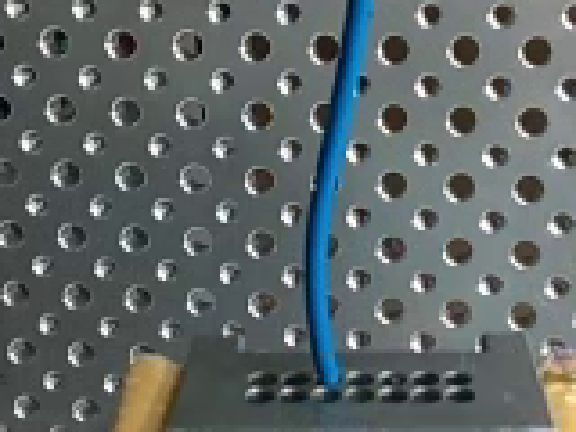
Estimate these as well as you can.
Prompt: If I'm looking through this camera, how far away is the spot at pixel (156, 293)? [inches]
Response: 13.5

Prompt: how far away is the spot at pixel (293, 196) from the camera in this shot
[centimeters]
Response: 32.7

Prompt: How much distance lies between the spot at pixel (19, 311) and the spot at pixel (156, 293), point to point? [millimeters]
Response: 46

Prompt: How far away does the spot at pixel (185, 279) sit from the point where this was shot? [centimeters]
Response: 34.1

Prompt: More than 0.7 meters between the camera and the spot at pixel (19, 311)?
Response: no

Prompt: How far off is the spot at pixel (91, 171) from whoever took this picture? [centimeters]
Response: 33.5

